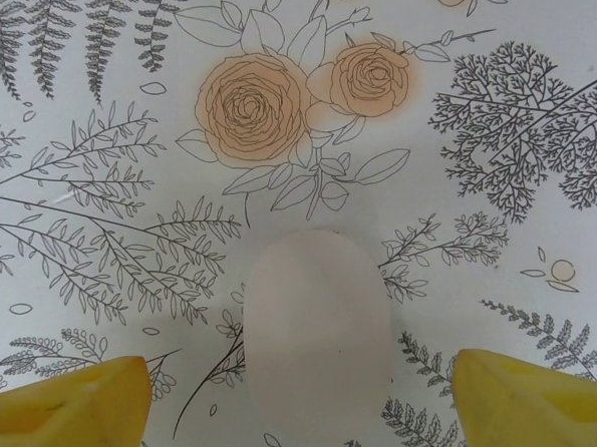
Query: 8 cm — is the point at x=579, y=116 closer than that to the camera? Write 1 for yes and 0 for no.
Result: 0
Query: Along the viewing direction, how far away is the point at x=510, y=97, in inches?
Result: ~5.2 in
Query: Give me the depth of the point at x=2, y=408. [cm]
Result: ~6.5 cm
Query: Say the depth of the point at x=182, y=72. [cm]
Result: ~13.8 cm
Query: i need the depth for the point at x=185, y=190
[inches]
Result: ~5.3 in
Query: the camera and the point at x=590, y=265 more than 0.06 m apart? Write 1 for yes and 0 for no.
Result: 1
